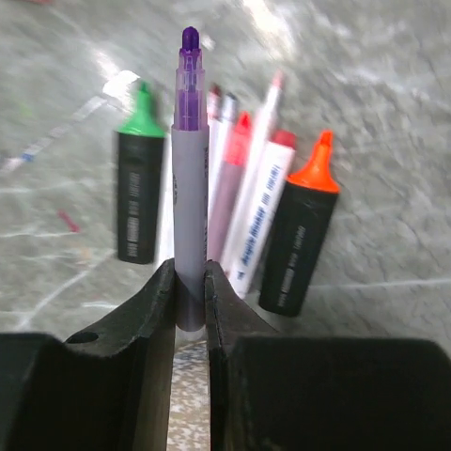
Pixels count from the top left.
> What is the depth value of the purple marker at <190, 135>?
The camera is 4.4 inches from the purple marker at <190, 135>.
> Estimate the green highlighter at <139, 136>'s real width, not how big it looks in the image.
About 0.9 inches across.
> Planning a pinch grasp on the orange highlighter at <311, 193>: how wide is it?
The orange highlighter at <311, 193>: about 1.0 inches.
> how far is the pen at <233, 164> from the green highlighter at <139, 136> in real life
Around 2.0 inches.
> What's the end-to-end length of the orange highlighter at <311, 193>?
3.9 inches, roughly.
